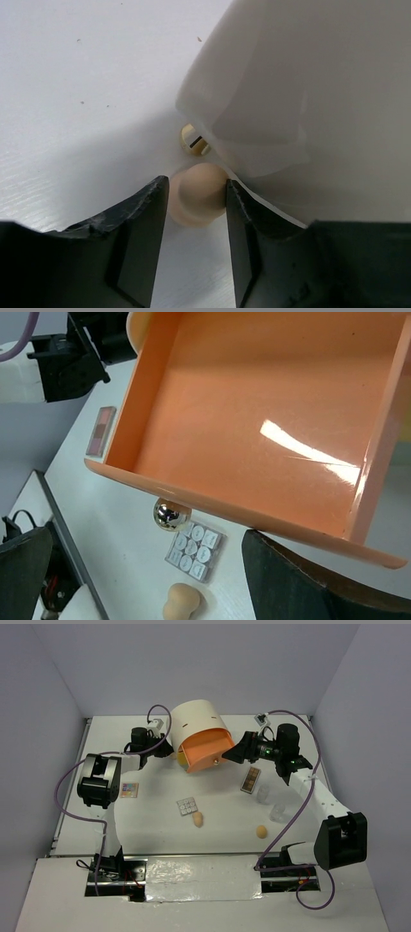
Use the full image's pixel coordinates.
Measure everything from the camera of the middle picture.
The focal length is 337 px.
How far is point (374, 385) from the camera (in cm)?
16.0
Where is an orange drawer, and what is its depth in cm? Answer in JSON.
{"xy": [262, 401], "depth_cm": 20.6}
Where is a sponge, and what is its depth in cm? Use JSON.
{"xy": [181, 604], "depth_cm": 38.6}
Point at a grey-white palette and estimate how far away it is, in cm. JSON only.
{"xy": [192, 549], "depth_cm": 42.4}
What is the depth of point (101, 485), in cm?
63.0
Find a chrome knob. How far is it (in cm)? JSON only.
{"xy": [171, 514], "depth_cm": 19.6}
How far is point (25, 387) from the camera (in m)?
0.378
